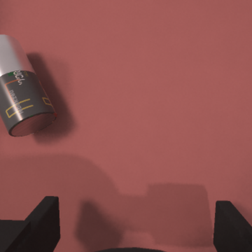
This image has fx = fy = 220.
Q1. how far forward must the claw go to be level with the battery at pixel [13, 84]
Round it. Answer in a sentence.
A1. The remaining forward travel before the fingers are even with the battery at pixel [13, 84] is 1 cm.

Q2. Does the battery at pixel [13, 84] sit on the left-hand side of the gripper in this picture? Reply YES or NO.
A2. YES

